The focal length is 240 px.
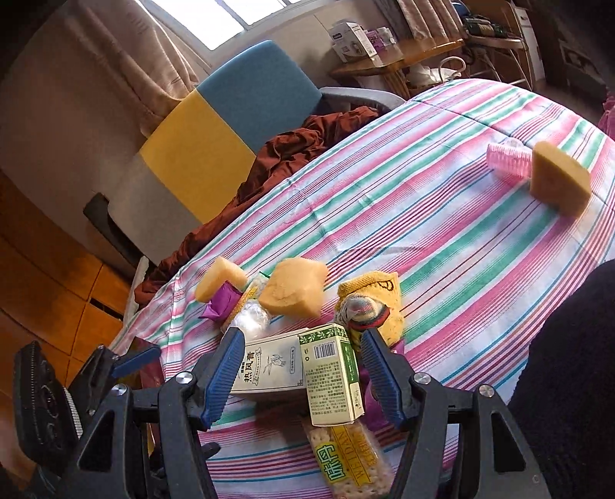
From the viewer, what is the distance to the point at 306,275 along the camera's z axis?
246 mm

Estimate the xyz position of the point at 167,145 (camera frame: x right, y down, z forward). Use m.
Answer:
(-0.574, -0.520, 0.785)

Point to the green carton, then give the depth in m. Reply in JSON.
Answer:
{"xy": [331, 380], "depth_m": 0.144}

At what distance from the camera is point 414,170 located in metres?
0.283

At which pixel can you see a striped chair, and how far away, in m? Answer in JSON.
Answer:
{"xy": [215, 127], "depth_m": 0.778}

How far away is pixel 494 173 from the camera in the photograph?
0.202 m

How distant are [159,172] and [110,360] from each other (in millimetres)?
958

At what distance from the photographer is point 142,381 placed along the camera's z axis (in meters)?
0.296

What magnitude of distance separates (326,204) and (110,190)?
1339mm

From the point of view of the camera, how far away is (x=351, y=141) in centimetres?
40.9

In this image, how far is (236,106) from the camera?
749 mm

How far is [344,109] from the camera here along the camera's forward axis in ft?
2.276

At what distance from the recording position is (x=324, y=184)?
1.243 ft

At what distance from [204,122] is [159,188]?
1.170ft

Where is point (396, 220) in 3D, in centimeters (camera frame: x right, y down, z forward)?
(11.1, -5.7, 26.0)

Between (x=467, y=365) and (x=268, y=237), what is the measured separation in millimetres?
333

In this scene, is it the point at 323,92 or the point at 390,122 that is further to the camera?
the point at 323,92

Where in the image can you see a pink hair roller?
[507,161]

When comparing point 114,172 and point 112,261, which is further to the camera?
point 112,261

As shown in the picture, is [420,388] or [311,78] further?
[311,78]
